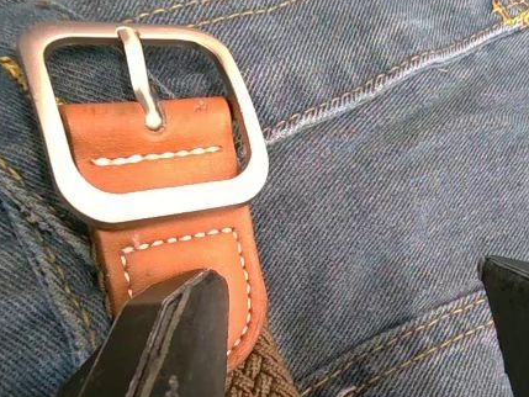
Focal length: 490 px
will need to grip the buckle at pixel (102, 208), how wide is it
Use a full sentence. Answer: The buckle at pixel (102, 208) has a width of 4.6cm.
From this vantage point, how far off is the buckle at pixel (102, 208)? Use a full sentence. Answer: The depth of the buckle at pixel (102, 208) is 9.2cm.
